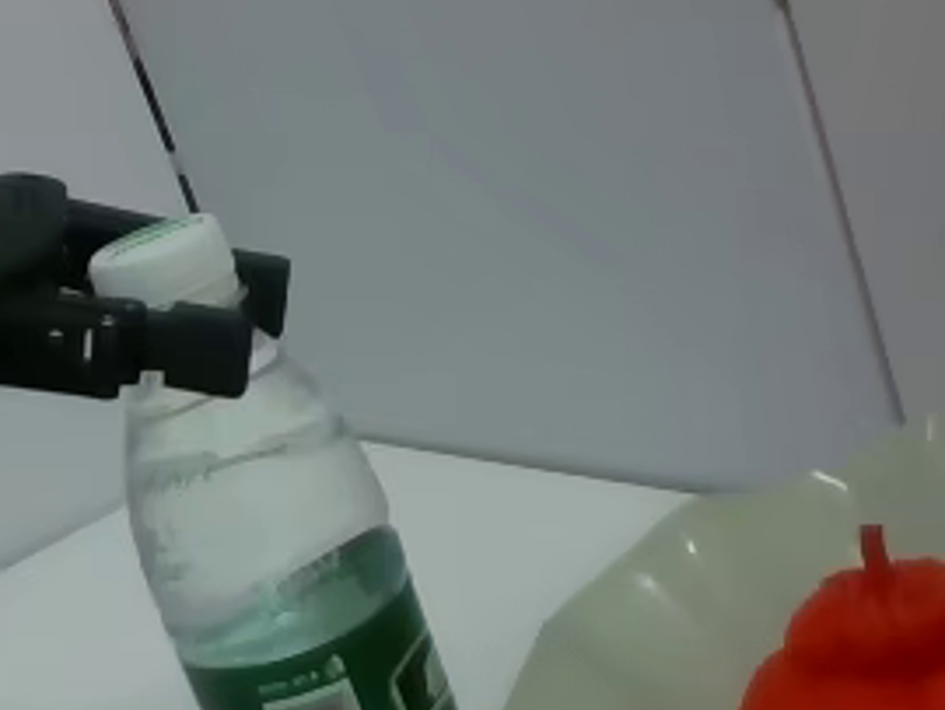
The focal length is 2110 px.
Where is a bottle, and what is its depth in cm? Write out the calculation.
Pixel: (257, 498)
Opposite edges: (196, 701), (420, 623)
Size in the image = √((420 - 196)² + (701 - 623)²) = 237 px
Physical size ≈ 5.8 cm
Distance from the camera = focal length · physical size / size in the image = 2110 · 5.8 / 237 = 51.6 cm
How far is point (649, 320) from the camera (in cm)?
72.3
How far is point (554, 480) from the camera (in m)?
0.808
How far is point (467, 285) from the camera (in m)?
0.810
